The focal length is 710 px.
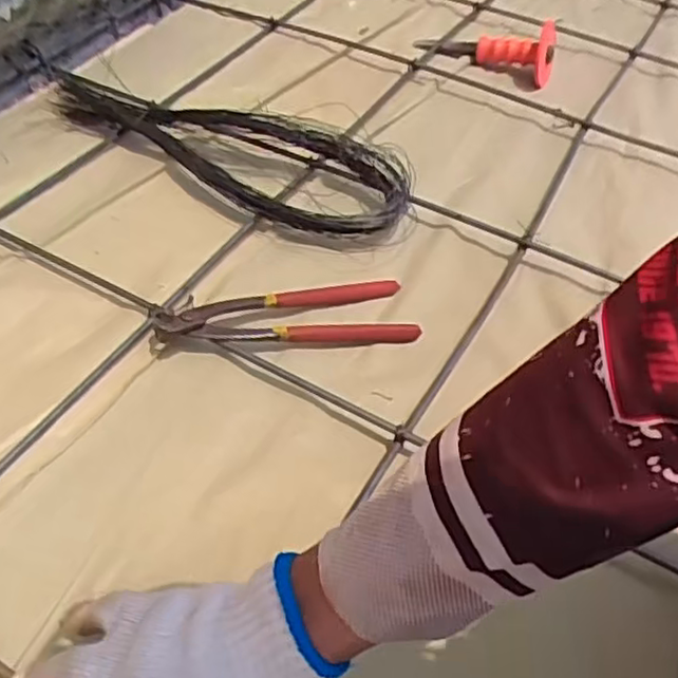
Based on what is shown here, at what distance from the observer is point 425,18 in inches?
40.95

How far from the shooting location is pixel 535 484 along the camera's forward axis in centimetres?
28.1

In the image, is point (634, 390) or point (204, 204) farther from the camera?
point (204, 204)

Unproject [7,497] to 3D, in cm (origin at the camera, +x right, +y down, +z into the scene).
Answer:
(-22.5, 10.8, 48.3)

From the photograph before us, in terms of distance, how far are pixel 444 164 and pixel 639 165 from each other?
0.834ft

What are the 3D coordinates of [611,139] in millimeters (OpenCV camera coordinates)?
(328, -239, 864)

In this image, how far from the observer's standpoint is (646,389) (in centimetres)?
26.0

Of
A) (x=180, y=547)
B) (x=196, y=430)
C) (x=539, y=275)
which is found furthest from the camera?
(x=539, y=275)

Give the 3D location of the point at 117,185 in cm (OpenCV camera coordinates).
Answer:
(-22.9, -15.9, 74.2)

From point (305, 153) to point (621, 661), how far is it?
0.550 metres

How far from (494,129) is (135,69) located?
0.446 m

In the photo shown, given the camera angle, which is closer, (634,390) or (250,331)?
(634,390)

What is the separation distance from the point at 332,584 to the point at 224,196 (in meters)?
0.485

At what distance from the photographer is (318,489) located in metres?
0.514

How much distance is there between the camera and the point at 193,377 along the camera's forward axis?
0.571 metres

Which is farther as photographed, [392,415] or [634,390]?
[392,415]

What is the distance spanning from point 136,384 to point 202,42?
57.3 centimetres

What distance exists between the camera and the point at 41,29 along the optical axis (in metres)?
0.876

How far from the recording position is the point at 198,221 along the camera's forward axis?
2.401 feet

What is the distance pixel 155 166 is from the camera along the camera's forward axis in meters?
0.759

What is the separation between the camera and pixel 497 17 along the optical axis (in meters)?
1.062

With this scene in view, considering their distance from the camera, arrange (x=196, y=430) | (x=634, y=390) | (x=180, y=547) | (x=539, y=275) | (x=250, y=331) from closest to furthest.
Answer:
(x=634, y=390) < (x=180, y=547) < (x=196, y=430) < (x=250, y=331) < (x=539, y=275)

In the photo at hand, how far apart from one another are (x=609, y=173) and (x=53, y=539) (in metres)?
0.701
